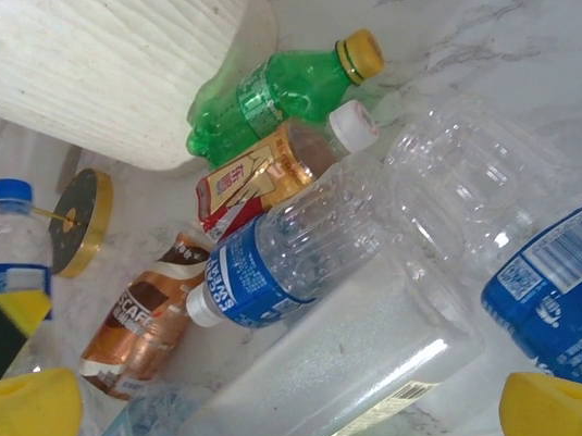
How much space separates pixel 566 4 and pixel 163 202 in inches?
14.83

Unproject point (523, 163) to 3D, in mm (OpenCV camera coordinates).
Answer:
(87, -20, 160)

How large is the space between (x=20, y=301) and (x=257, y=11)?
1.001 ft

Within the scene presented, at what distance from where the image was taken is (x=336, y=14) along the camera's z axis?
0.361 meters

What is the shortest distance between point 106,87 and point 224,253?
0.552 ft

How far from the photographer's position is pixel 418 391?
188 mm

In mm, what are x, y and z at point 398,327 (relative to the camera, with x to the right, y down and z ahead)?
(45, 46, 178)

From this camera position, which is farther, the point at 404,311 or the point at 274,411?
the point at 274,411

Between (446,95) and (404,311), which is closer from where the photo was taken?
(404,311)

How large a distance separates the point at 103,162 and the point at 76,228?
11.2 cm

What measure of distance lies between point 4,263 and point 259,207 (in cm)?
18.5

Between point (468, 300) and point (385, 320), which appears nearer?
point (385, 320)

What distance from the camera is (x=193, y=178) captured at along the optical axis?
1.418 ft

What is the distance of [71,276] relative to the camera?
551 millimetres

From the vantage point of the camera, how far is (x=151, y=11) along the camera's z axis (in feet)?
1.014

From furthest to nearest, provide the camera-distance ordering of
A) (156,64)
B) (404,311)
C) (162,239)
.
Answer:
(162,239) → (156,64) → (404,311)

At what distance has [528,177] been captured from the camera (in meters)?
0.157

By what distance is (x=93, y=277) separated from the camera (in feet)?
1.703

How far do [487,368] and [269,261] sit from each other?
0.396ft

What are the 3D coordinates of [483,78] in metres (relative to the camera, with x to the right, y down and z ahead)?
(0.112, -0.081, 0.251)

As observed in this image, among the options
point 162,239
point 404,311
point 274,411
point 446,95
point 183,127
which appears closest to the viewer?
point 404,311

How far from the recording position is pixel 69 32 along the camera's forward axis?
0.934 ft

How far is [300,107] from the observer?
28.9 centimetres
